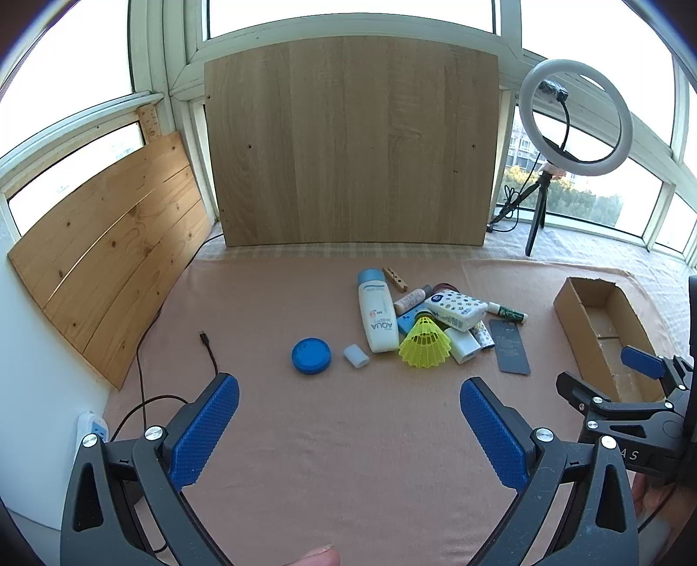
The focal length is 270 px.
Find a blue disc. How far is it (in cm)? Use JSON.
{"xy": [310, 356], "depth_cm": 32.8}
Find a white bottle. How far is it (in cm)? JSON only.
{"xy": [378, 315], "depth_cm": 35.7}
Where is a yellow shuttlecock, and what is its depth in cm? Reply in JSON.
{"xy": [424, 346], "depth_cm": 31.2}
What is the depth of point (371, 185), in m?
0.458
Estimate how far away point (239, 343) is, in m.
0.358
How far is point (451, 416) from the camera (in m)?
0.275
